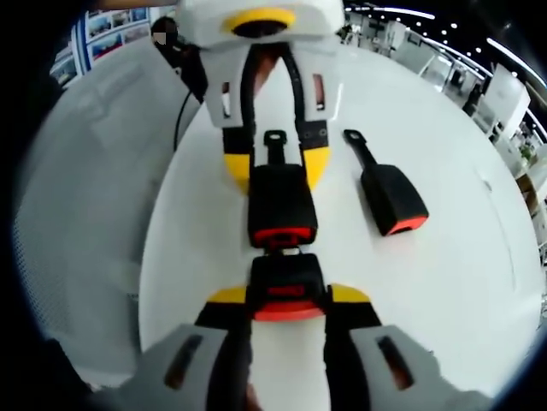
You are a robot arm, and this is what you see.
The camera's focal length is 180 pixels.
**So how far away from us is the surface at 367,283 in this picture? No need to be exact.**
13 cm

**which is nearer, the surface at 394,240 or the surface at 395,88**
the surface at 394,240

**Using depth, how far is the surface at 369,70 from the surface at 367,283? No need to be exact.**
73 cm

**Which is the far one, the surface at 156,306 or the surface at 381,140?**
the surface at 381,140

